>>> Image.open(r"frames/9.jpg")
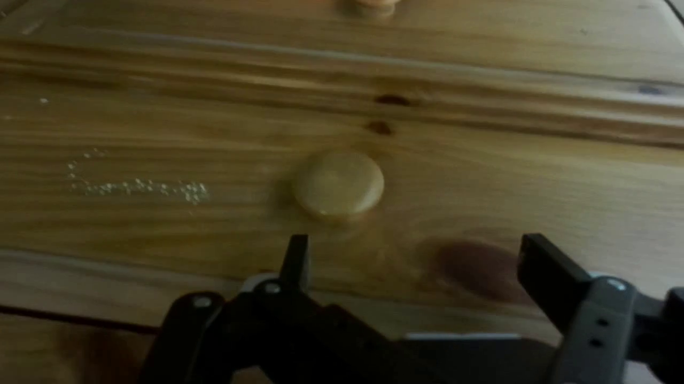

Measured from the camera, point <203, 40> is 29.1 centimeters away.
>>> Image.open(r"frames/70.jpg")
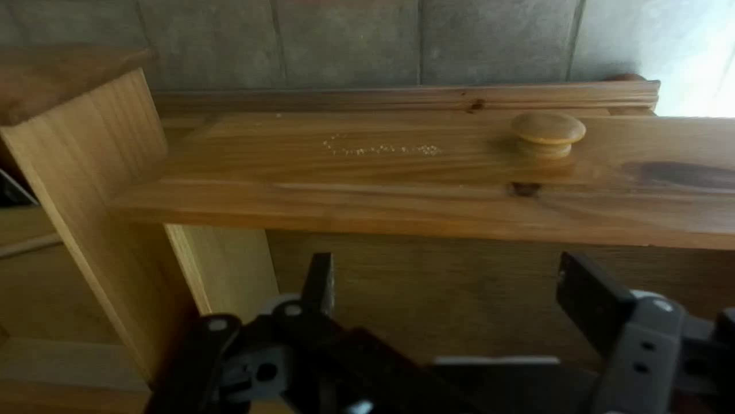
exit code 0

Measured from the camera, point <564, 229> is 21.1 centimeters away.
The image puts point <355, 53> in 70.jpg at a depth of 91.4 centimeters.
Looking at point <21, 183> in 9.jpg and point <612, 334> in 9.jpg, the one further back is point <21, 183> in 9.jpg.
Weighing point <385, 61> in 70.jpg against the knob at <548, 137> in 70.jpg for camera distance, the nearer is the knob at <548, 137> in 70.jpg.
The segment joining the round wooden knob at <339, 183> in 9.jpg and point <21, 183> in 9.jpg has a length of 16.9 centimeters.
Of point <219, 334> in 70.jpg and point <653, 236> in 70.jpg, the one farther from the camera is point <653, 236> in 70.jpg.
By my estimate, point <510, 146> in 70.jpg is 28.0 centimeters from the camera.
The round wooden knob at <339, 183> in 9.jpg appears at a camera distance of 19.1 centimeters.
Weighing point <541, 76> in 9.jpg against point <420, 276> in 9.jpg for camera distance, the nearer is point <420, 276> in 9.jpg.
